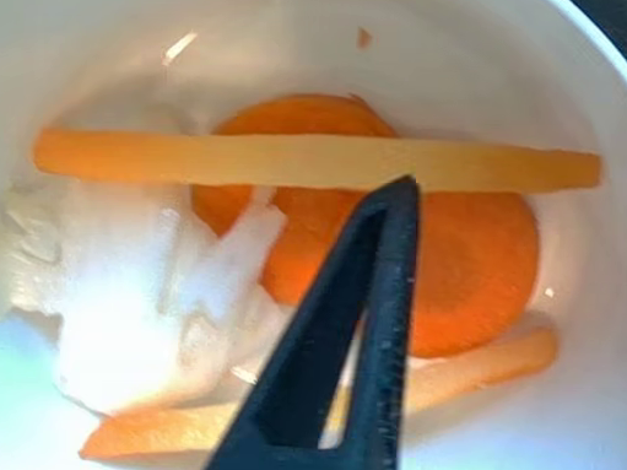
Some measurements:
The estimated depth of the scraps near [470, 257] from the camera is 147 millimeters.
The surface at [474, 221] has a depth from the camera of 146 millimeters.
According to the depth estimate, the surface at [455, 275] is 148 millimeters from the camera.
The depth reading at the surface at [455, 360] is 142 millimeters.
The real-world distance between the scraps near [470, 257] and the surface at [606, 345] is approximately 39 millimeters.
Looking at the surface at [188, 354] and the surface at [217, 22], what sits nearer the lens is the surface at [217, 22].
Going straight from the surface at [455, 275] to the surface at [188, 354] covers 50 millimeters.
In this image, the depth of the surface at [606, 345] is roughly 113 millimeters.
